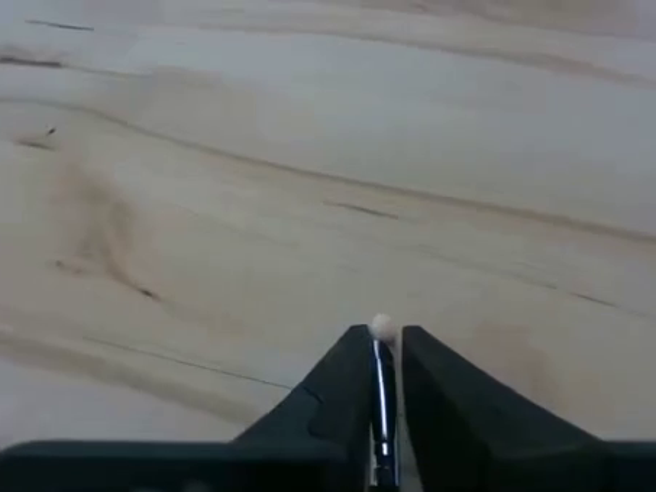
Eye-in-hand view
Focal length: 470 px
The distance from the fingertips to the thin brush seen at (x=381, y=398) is 0.6 inches.
